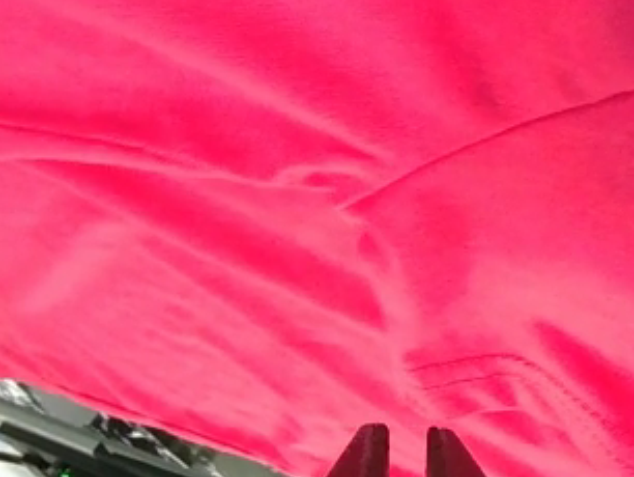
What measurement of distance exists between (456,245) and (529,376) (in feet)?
0.167

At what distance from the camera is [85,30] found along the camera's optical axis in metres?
0.180

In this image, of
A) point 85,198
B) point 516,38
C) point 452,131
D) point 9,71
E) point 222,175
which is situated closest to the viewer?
point 516,38

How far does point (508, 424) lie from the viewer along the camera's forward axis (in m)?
0.216

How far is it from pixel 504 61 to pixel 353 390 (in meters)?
0.154

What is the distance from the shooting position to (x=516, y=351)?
0.191 m

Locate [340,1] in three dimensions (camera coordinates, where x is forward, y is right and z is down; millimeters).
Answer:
(134, 4, -37)

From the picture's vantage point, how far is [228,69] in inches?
6.44

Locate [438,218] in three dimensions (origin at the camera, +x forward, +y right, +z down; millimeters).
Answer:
(158, 24, -4)

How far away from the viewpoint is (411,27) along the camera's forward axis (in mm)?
130

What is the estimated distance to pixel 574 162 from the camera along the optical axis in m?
0.129

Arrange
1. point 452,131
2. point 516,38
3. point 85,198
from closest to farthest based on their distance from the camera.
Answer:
1. point 516,38
2. point 452,131
3. point 85,198

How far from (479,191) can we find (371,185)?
24 millimetres

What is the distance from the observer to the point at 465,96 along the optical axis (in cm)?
13.3

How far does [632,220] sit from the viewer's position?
0.436 ft

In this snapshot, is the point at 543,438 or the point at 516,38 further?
the point at 543,438

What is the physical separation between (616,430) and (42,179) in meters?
0.182

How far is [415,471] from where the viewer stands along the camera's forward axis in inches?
11.25

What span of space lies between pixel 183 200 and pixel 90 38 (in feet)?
0.175

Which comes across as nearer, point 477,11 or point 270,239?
point 477,11

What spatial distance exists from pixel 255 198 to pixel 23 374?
11.96 inches

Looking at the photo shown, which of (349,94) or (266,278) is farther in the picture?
(266,278)

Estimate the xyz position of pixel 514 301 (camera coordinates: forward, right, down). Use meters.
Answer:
(0.174, 0.044, 0.014)
